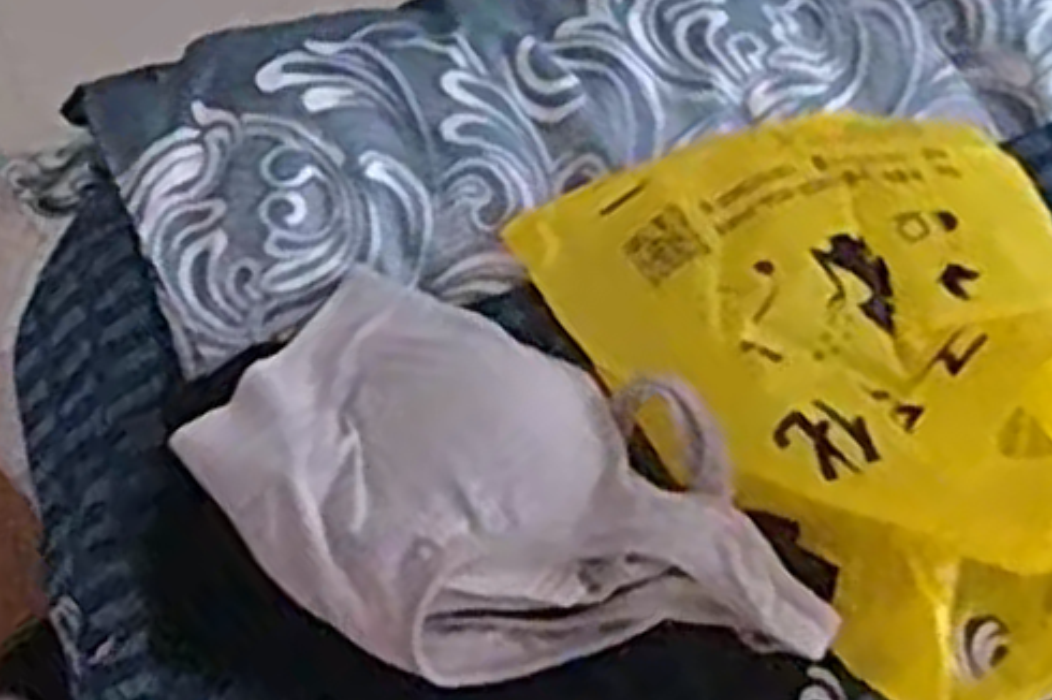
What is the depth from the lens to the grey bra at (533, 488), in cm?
65.1
